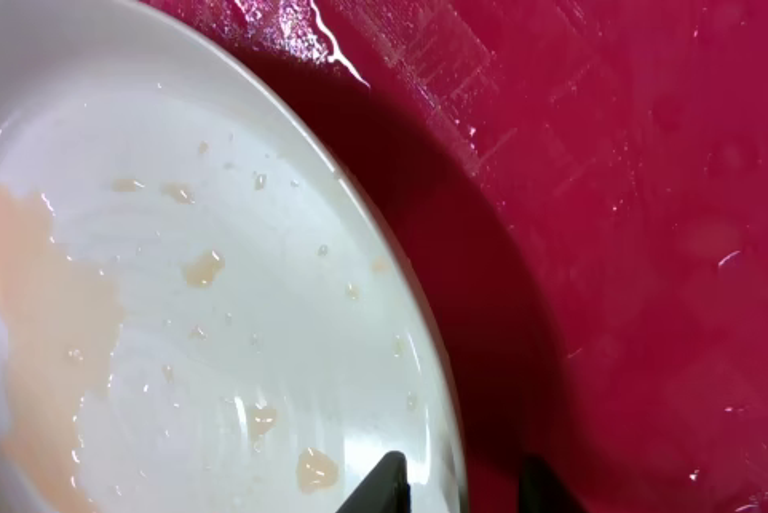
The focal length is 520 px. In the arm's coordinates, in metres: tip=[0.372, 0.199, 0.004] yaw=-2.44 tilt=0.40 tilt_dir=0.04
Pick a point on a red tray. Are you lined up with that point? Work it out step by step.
Red tray: at (668, 174)
Spot straight below the gripper: (473, 457)
Gap right in the picture: about 0.032 m
Gap up in the picture: about 0.054 m
Picture right, in the arm's axes = (cos(yaw), sin(yaw)) = (cos(-2.44), sin(-2.44)) = (-0.764, -0.645)
Picture up, in the arm's axes = (-sin(yaw), cos(yaw)) = (0.645, -0.764)
Move = gap right * picture right + gap up * picture up = 0.032 * (-0.764, -0.645) + 0.054 * (0.645, -0.764) = (0.010, -0.062) m
New position = tip + move = (0.372, 0.199) + (0.010, -0.062) = (0.382, 0.137) m
Length of the move = sqrt(0.010^2 + (-0.062)^2) = 0.063 m
Lined up (within 0.02 m)? 0.063 >= 0.02, so no
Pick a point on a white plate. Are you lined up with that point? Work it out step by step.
White plate: at (96, 95)
Spot straight below the gripper: (473, 457)
Gap right in the picture: about -0.091 m
Gap up in the picture: about 0.073 m
Picture right, in the arm's axes = (cos(yaw), sin(yaw)) = (cos(-2.44), sin(-2.44)) = (-0.764, -0.645)
Picture up, in the arm's axes = (-sin(yaw), cos(yaw)) = (0.645, -0.764)
Move = gap right * picture right + gap up * picture up = -0.091 * (-0.764, -0.645) + 0.073 * (0.645, -0.764) = (0.117, 0.003) m
New position = tip + move = (0.372, 0.199) + (0.117, 0.003) = (0.489, 0.202) m
Length of the move = sqrt(0.117^2 + 0.003^2) = 0.117 m
Lined up (within 0.02 m)? 0.117 >= 0.02, so no
